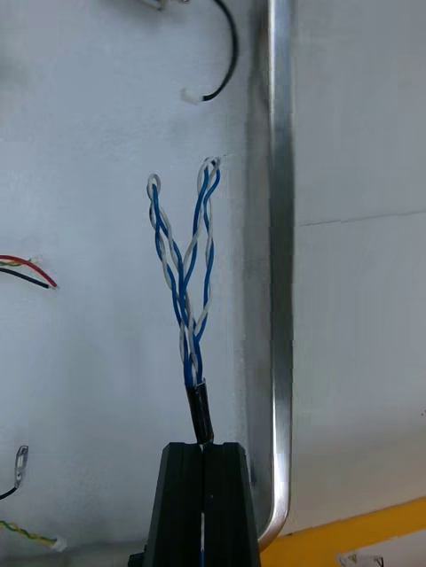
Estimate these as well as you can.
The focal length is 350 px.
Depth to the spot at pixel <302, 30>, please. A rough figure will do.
Around 18 centimetres.
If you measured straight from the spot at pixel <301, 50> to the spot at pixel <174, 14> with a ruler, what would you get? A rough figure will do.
Close to 7 centimetres.
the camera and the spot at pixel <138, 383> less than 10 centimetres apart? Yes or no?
no
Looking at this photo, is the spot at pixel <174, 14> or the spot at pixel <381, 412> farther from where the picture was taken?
That's the spot at pixel <381, 412>.
